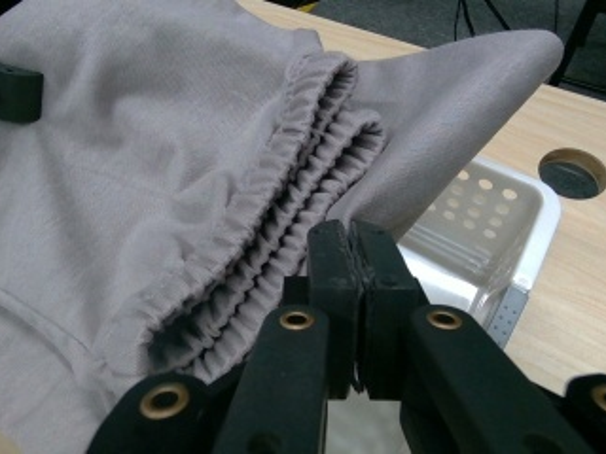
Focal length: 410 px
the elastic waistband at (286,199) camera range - 16.1 centimeters
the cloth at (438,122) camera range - 12.0 centimeters
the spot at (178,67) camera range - 19.8 centimeters
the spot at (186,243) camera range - 18.5 centimeters
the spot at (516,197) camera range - 24.4 centimeters
